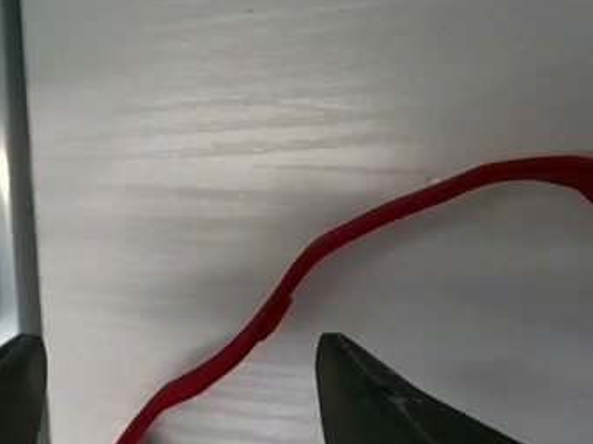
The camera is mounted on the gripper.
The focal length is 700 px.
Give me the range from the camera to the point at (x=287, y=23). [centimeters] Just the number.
17.0

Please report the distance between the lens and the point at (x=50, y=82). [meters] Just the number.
0.183

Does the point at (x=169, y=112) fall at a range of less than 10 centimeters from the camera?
nope

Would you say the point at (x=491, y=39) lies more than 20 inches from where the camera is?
nope

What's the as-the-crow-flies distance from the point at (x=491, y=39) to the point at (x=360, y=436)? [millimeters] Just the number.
94

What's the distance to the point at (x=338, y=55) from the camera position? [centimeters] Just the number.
16.9

